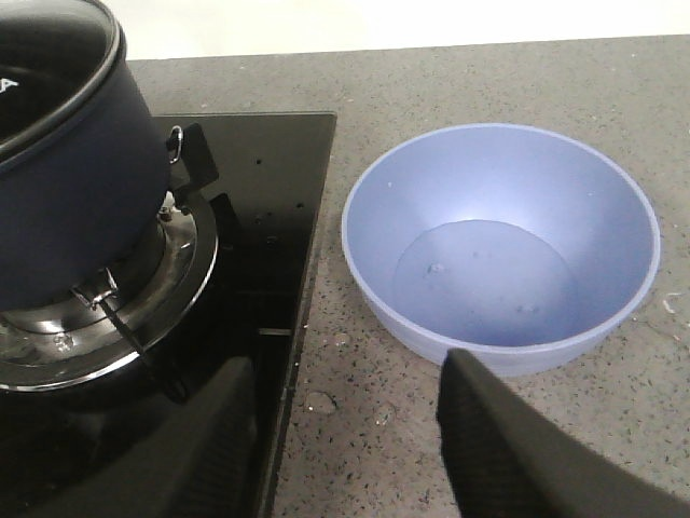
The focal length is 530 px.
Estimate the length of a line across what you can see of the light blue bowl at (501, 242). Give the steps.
True size ≈ 14.2 cm
Opposite edges: (342, 219), (654, 276)
Size in pixels = √((654 - 342)² + (276 - 219)²) = 317 px
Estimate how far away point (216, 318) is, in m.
0.321
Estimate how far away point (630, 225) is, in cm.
25.5
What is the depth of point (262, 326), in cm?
31.5
